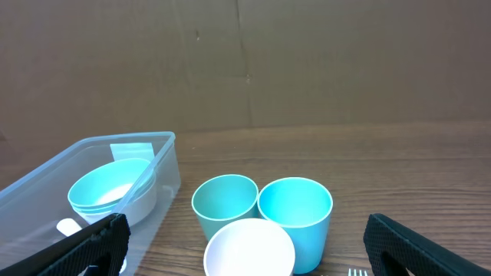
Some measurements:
Q1. Please estimate the fingertips' distance from the teal cup @ column 295, row 198.
A1. 21.3 cm

Q2. The container @ column 34, row 204: left or right of the hand?
A2. left

Q3. Calculate the tool-frame translation, excluding approach, that aligns the gripper with the white cup @ column 249, row 248.
A3. right by 0.5 cm, then down by 11.3 cm

Q4. Estimate how far from the lens the container @ column 34, row 204 is.
A4. 34.7 cm

Q5. What is the remaining forward travel for the fingers to reach the white cup @ column 249, row 248?
A5. 9.0 cm

